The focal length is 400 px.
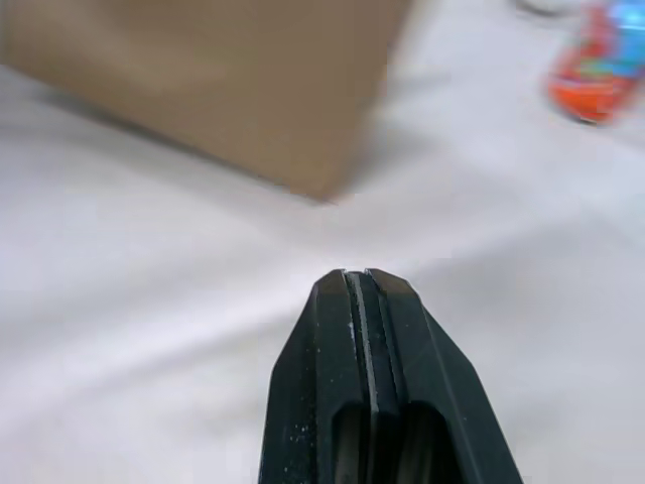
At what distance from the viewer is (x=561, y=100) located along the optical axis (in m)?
0.318

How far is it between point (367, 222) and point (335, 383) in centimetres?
18.6

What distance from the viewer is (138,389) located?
0.174 metres

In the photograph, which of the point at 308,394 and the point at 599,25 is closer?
the point at 308,394

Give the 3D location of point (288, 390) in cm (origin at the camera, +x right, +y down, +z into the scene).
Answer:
(-0.4, 2.3, 6.2)

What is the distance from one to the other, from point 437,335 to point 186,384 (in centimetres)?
14.2

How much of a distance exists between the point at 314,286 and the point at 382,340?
0.061 feet

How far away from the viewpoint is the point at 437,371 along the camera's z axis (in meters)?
0.061

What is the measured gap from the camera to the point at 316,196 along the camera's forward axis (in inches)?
9.41

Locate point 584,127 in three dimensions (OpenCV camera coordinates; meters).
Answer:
(0.217, -0.094, 0.320)

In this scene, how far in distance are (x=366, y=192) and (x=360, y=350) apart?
0.638 feet

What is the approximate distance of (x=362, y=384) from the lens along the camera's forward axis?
0.060 meters

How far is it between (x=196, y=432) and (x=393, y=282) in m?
0.131

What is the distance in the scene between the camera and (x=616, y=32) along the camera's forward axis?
0.889 ft

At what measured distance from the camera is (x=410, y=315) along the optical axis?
0.070m

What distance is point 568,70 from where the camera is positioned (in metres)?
0.298

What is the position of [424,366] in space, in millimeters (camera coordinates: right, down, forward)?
(17, 19, 62)

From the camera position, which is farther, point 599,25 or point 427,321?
point 599,25

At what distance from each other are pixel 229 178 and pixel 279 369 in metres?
0.192

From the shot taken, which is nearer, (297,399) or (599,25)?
(297,399)

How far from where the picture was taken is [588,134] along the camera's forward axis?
315 mm
